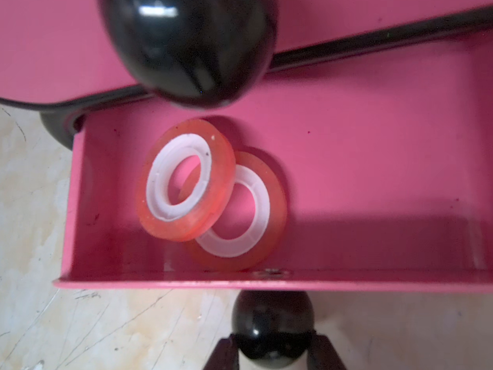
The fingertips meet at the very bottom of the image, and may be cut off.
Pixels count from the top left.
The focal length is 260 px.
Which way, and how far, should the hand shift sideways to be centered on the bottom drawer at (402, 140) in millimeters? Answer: 53 right
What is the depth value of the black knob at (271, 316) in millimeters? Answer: 88
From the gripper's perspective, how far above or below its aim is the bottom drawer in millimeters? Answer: 63 up
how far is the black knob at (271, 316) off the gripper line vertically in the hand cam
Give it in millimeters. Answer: 18 up
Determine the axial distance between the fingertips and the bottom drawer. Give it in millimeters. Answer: 45
